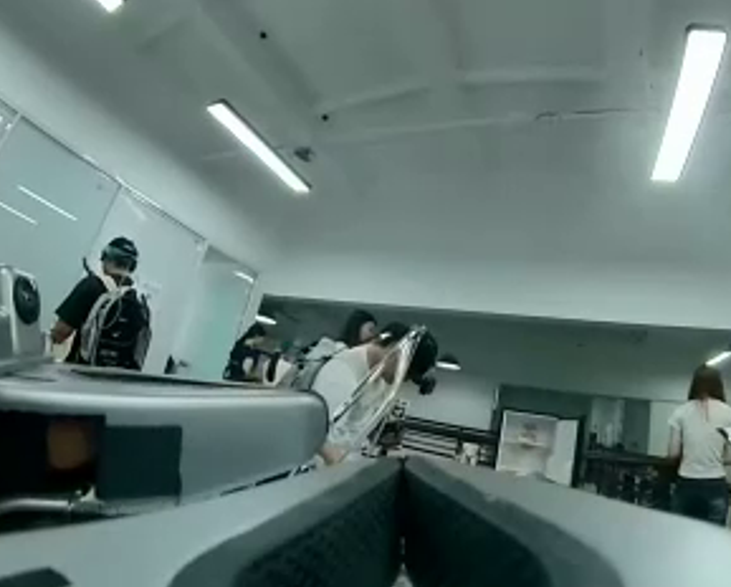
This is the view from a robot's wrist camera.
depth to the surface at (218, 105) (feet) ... 8.8
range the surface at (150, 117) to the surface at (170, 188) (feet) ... 2.6
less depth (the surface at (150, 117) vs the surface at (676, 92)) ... surface at (676, 92)
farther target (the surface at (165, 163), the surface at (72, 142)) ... surface at (165, 163)
